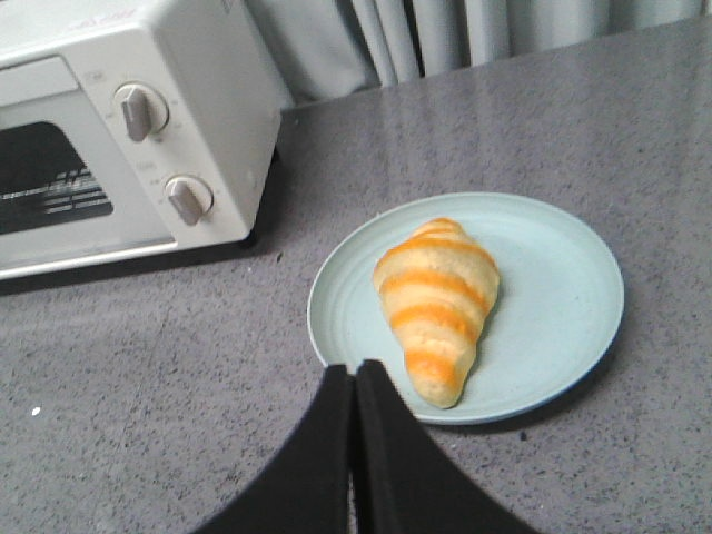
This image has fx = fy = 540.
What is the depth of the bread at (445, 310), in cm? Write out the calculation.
Real size ≈ 7.2 cm
Edge pixels: (394, 332), (497, 290)
Size in pixels = √((497 - 394)² + (332 - 290)²) = 111 px
Distance = focal length · real size / size in pixels = 540 · 7.2 / 111 = 35.0 cm
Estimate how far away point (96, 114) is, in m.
0.389
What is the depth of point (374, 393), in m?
0.097
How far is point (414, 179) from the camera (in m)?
0.509
